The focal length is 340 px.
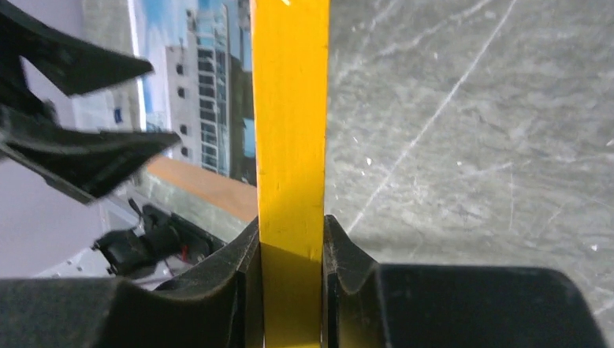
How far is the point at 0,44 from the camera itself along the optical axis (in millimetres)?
235

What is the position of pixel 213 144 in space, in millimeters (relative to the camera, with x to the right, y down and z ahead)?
(-145, -45, 536)

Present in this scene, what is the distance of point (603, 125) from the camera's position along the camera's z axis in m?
0.272

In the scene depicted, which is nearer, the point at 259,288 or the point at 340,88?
the point at 259,288

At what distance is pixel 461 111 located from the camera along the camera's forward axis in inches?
12.95

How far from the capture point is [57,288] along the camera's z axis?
0.033 metres

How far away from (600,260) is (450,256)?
0.129 m

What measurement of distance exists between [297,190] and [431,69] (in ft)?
0.937

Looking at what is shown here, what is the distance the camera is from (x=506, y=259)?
34.1 cm

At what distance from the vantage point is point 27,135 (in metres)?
0.192

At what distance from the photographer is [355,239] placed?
1.440ft

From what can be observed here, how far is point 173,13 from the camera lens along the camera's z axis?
1.667 feet

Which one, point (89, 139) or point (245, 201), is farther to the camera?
point (245, 201)

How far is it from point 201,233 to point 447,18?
0.514 m

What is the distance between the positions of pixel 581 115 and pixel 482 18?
0.381ft

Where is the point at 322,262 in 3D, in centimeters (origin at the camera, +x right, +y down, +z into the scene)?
(0.5, 2.8, 10.7)

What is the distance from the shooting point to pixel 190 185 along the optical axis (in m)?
0.601

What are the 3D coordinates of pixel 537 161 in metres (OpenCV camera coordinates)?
(0.209, -0.011, 0.304)

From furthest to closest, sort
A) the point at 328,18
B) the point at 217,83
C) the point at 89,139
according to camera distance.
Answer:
1. the point at 217,83
2. the point at 89,139
3. the point at 328,18

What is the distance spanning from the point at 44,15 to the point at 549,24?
2.545 feet

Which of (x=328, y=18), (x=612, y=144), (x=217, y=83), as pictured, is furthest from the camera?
(x=217, y=83)

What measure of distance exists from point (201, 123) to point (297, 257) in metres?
0.472
